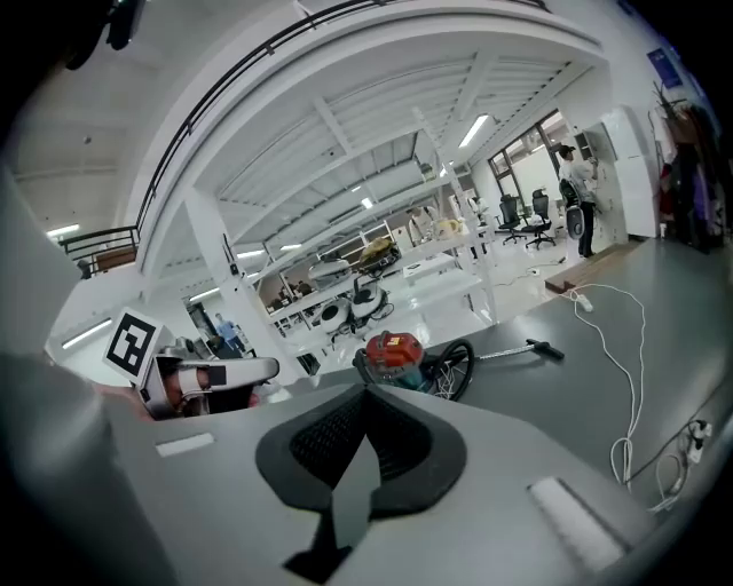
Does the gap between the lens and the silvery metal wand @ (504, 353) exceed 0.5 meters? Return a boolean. true
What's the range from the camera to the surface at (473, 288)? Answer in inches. Somewhere near 45.9 inches.
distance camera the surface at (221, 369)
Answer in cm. The camera is 13.1 centimeters from the surface at (221, 369).
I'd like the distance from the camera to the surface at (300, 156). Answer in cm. Roughly 198.8 centimeters.
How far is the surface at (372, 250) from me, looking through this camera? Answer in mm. Roughly 1224 millimeters from the viewpoint.
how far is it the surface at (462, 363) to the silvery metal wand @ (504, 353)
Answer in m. They're about 0.281 meters apart.
